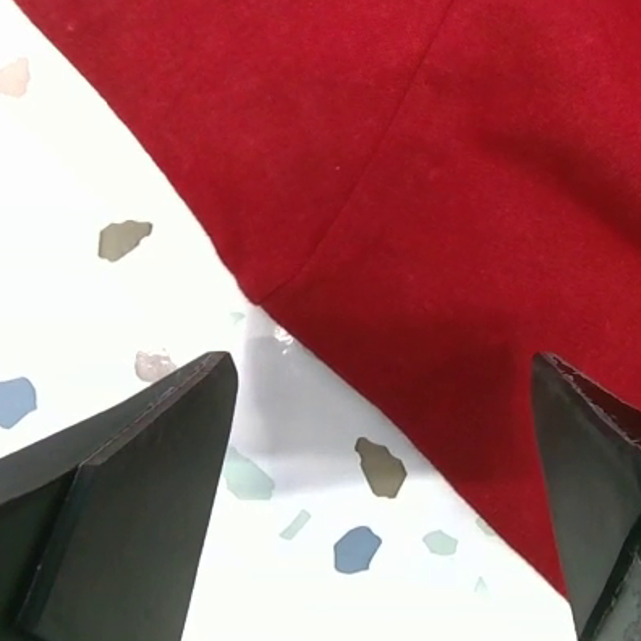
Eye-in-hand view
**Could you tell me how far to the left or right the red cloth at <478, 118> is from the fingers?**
2.4cm to the right.

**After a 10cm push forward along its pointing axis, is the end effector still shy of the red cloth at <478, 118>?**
No.

